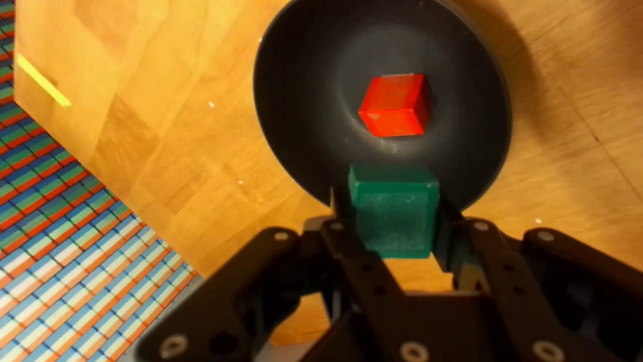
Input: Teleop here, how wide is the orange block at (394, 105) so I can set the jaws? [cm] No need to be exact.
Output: 5 cm
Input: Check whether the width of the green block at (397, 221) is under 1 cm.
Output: No
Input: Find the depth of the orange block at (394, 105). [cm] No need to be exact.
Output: 25 cm
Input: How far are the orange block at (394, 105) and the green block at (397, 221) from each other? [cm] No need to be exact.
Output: 13 cm
